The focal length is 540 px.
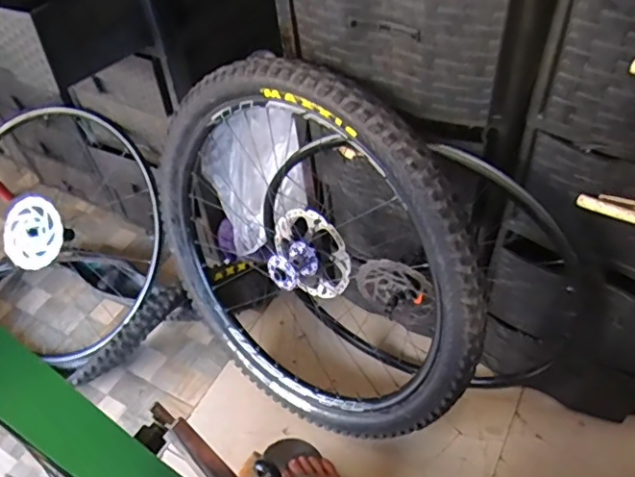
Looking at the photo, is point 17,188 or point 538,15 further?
point 17,188

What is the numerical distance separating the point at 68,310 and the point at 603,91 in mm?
1241

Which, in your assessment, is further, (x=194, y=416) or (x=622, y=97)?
(x=194, y=416)

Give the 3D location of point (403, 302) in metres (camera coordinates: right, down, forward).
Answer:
(0.154, 0.113, 0.952)

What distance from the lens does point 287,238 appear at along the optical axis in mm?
996

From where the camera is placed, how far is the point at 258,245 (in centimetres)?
113.4

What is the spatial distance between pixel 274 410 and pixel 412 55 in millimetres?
762

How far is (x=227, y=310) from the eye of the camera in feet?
3.824

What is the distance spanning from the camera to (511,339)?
3.280 feet

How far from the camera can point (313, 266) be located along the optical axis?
976 millimetres

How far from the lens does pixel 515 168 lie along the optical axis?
79.3cm

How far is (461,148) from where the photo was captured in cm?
75.3

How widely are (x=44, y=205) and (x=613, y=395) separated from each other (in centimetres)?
126.9

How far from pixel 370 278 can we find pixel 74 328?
77.4 centimetres

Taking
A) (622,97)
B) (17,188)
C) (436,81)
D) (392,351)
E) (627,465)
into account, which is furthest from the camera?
(17,188)

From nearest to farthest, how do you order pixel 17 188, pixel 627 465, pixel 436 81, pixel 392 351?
pixel 436 81 < pixel 627 465 < pixel 392 351 < pixel 17 188

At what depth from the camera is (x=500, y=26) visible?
60.7cm

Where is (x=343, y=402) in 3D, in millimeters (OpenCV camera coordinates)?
(49, 311, 1017)

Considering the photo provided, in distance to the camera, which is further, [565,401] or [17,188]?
[17,188]

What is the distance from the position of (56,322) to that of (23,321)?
105 millimetres

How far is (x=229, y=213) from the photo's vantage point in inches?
44.47

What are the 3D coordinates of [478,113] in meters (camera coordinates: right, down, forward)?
(0.212, -0.163, 0.705)

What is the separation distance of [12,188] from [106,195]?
19.54 inches
